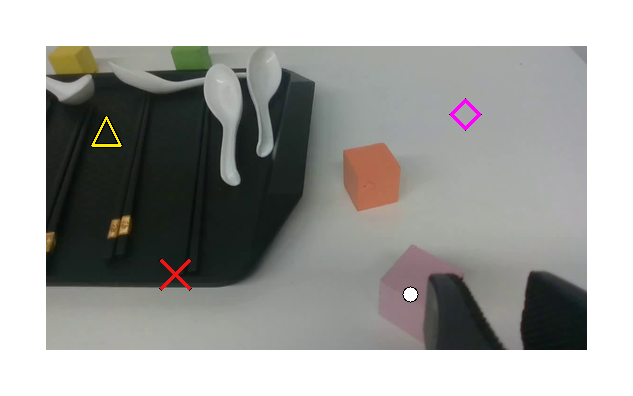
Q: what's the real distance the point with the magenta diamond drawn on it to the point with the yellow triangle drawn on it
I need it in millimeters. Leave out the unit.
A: 359
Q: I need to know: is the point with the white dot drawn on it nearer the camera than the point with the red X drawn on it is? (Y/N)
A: Y
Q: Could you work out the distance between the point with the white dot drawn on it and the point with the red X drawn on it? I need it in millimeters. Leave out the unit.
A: 157
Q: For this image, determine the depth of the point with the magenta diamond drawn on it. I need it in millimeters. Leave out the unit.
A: 420
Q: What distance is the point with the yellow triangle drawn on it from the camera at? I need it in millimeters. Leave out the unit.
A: 438
